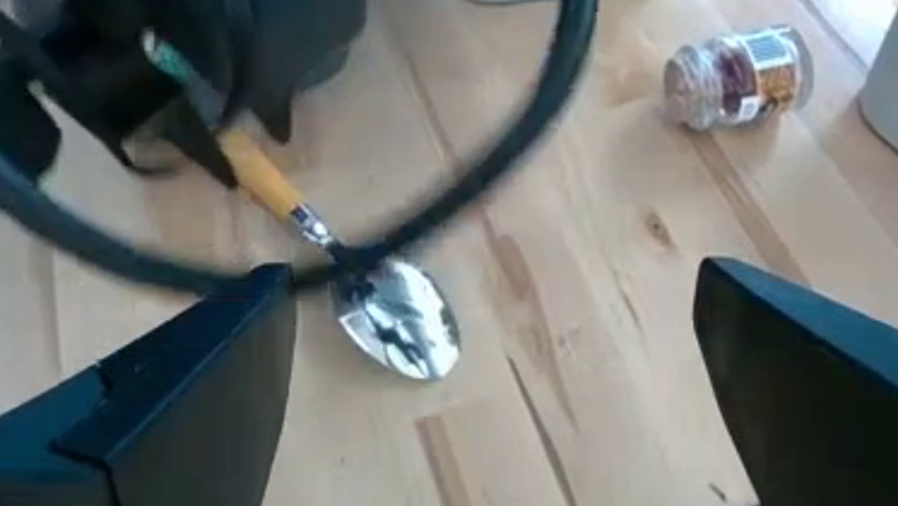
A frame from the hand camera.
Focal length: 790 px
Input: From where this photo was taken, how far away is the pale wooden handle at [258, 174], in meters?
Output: about 0.359 meters
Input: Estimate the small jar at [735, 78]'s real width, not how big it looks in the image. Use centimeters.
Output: about 4.1 centimeters
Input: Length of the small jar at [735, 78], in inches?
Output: about 2.5 inches
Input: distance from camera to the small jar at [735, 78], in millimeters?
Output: about 347 millimeters
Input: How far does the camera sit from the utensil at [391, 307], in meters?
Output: about 0.317 meters
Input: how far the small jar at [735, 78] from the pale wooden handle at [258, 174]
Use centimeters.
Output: about 21.8 centimeters
